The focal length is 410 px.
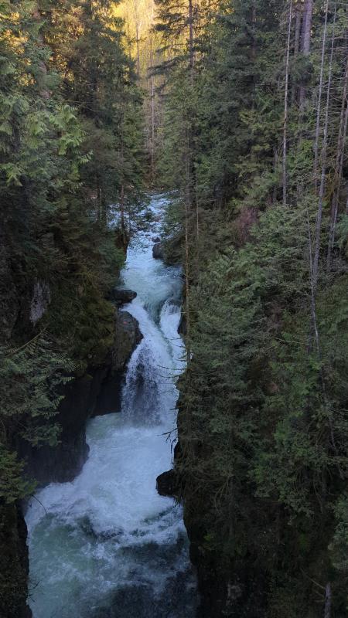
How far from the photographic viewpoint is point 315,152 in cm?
1445

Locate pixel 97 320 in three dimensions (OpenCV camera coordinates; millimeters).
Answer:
(-3289, 484, 17562)

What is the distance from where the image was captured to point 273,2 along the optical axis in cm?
1827

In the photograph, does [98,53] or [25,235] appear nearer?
[25,235]

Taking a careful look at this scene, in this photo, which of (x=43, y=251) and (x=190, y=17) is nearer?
(x=43, y=251)

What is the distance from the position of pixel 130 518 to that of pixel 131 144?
2487 cm

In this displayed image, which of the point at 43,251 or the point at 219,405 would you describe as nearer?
the point at 219,405

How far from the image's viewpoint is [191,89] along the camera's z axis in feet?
72.0

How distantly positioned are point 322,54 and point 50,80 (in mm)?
7818

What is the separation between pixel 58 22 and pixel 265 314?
17.4 m

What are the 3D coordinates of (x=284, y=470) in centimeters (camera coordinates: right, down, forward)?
(246, 357, 902)

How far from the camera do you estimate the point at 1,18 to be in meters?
8.81

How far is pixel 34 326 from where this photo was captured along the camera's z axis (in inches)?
545

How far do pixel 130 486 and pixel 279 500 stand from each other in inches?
345

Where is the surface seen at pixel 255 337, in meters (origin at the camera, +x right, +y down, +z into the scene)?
(2.15, 0.74, 10.73)

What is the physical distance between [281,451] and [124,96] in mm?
21008

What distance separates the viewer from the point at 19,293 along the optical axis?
13.0m

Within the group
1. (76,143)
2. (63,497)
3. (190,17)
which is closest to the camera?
(76,143)

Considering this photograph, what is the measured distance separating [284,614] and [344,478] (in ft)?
12.1

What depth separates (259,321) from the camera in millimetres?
11664

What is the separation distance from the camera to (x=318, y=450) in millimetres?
8484

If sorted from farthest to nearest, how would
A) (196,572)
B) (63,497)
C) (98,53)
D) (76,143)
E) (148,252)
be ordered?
(148,252) > (98,53) > (63,497) > (196,572) > (76,143)

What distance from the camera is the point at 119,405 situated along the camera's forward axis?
19.6 meters
